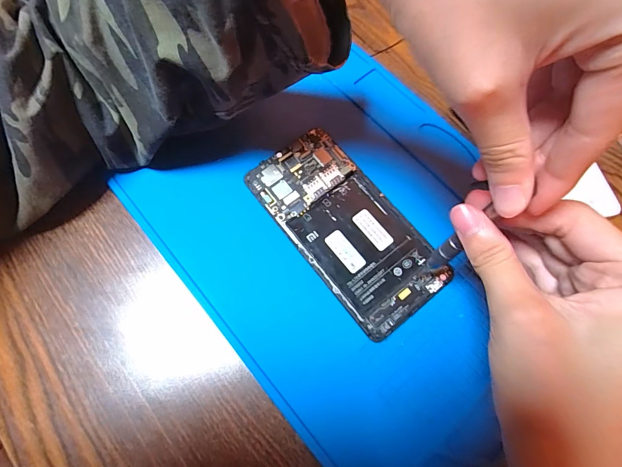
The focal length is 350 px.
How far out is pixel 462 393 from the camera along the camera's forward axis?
0.699ft

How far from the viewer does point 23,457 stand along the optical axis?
204 millimetres

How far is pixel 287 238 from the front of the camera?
242 mm

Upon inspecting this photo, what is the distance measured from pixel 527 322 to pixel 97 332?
0.24 metres

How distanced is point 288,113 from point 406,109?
0.311 ft

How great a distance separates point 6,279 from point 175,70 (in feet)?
0.62

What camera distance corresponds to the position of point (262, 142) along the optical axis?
27.1 cm

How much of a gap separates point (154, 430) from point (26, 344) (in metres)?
0.10

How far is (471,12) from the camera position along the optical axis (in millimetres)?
98

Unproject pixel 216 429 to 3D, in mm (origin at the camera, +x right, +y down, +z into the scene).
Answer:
(-56, 117, 209)

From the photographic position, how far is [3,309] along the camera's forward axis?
0.757ft

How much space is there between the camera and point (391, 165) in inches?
10.55

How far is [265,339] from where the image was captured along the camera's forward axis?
225 millimetres

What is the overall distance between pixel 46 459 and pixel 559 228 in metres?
0.30

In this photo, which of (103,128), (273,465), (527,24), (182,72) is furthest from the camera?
(103,128)

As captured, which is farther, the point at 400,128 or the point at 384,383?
the point at 400,128

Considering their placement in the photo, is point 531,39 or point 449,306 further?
point 449,306

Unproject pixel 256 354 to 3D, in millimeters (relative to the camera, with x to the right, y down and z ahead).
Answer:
(-35, 77, 222)

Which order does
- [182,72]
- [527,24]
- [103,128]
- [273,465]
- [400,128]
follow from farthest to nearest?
[400,128]
[103,128]
[273,465]
[182,72]
[527,24]

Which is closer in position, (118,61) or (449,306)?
(118,61)

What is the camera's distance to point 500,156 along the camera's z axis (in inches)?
5.09

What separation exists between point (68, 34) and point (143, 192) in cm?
10.4

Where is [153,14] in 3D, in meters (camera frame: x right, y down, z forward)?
(-0.072, -0.100, 0.160)
